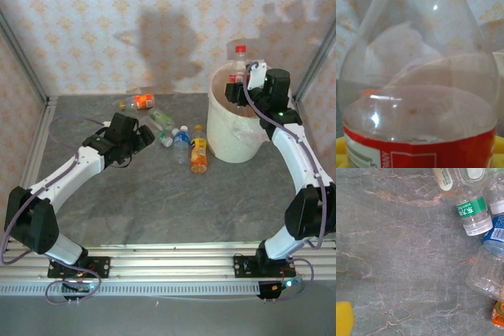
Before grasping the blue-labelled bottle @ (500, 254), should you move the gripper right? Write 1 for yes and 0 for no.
1

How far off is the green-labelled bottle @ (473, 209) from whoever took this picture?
Around 255mm.

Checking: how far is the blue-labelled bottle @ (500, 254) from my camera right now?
About 263mm.

